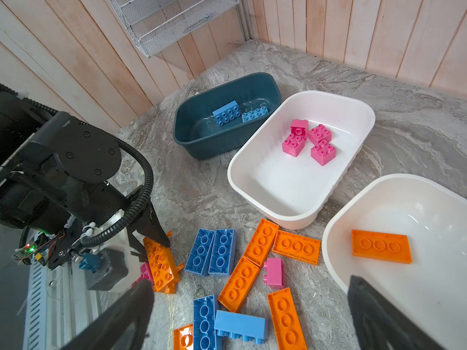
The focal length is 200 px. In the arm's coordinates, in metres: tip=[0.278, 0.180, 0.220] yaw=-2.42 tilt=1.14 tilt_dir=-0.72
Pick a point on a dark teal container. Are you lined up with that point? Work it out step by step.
Dark teal container: pixel (207, 139)
Spot straight below the gripper: (288, 319)
Gap right in the picture ≈ -0.121 m
Gap up in the picture ≈ 0.282 m
Picture right, in the arm's axes = (cos(yaw), sin(yaw)) = (cos(-2.42), sin(-2.42)) = (-0.751, -0.661)
Picture up, in the arm's axes = (-sin(yaw), cos(yaw)) = (0.661, -0.751)
Move = gap right × picture right + gap up × picture up = -0.121 × (-0.751, -0.661) + 0.282 × (0.661, -0.751) = (0.277, -0.132) m
New position = tip + move = (0.278, 0.180) + (0.277, -0.132) = (0.555, 0.048) m
Distance to move = √(0.277² + (-0.132)²) = 0.307 m
Lined up (within 0.02 m)? 0.307 ≥ 0.02, so no
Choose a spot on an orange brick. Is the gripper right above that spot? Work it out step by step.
Orange brick: pixel (299, 247)
Spot straight below the gripper: (288, 319)
Gap right in the picture ≈ 0.025 m
Gap up in the picture ≈ 0.081 m
Picture right, in the arm's axes = (cos(yaw), sin(yaw)) = (cos(-2.42), sin(-2.42)) = (-0.751, -0.661)
Picture up, in the arm's axes = (-sin(yaw), cos(yaw)) = (0.661, -0.751)
Move = gap right × picture right + gap up × picture up = 0.025 × (-0.751, -0.661) + 0.081 × (0.661, -0.751) = (0.035, -0.077) m
New position = tip + move = (0.278, 0.180) + (0.035, -0.077) = (0.313, 0.103) m
Distance to move = √(0.035² + (-0.077)²) = 0.085 m
Lined up (within 0.02 m)? 0.085 ≥ 0.02, so no
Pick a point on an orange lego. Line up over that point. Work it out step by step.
Orange lego: pixel (372, 245)
Spot straight below the gripper: (288, 319)
Gap right in the picture ≈ 0.120 m
Gap up in the picture ≈ 0.073 m
Picture right, in the arm's axes = (cos(yaw), sin(yaw)) = (cos(-2.42), sin(-2.42)) = (-0.751, -0.661)
Picture up, in the arm's axes = (-sin(yaw), cos(yaw)) = (0.661, -0.751)
Move = gap right × picture right + gap up × picture up = 0.120 × (-0.751, -0.661) + 0.073 × (0.661, -0.751) = (-0.042, -0.134) m
New position = tip + move = (0.278, 0.180) + (-0.042, -0.134) = (0.236, 0.046) m
Distance to move = √((-0.042)² + (-0.134)²) = 0.140 m
Lined up before the move (within 0.02 m)? 0.140 ≥ 0.02, so no
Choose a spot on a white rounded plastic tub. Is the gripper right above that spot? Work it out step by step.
White rounded plastic tub: pixel (287, 185)
Spot straight below the gripper: (288, 319)
Gap right in the picture ≈ 0.020 m
Gap up in the picture ≈ 0.190 m
Picture right, in the arm's axes = (cos(yaw), sin(yaw)) = (cos(-2.42), sin(-2.42)) = (-0.751, -0.661)
Picture up, in the arm's axes = (-sin(yaw), cos(yaw)) = (0.661, -0.751)
Move = gap right × picture right + gap up × picture up = 0.020 × (-0.751, -0.661) + 0.190 × (0.661, -0.751) = (0.111, -0.156) m
New position = tip + move = (0.278, 0.180) + (0.111, -0.156) = (0.389, 0.024) m
Distance to move = √(0.111² + (-0.156)²) = 0.191 m
Lined up (within 0.02 m)? 0.191 ≥ 0.02, so no
